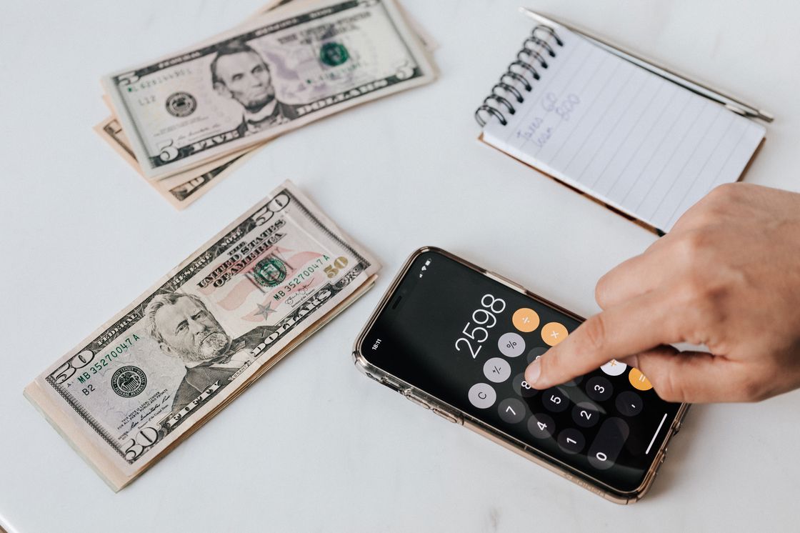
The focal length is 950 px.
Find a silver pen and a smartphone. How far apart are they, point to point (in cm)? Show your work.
Silver pen: pixel (658, 70), depth ≈ 45.1 cm
Smartphone: pixel (487, 386), depth ≈ 39.8 cm
Gap in the image plane ≈ 16.8 cm
Depth gap = 45.1 - 39.8 = 5.3 cm
Total distance = sqrt(gap in the image plane^2 + depth gap^2) = sqrt(16.8^2 + 5.3^2) = 17.6 cm
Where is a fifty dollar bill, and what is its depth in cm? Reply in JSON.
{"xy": [202, 335], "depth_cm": 41.4}
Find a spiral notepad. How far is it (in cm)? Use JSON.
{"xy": [614, 127], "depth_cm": 44.0}
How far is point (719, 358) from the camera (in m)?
0.349
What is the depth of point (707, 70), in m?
0.456
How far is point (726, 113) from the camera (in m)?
0.439
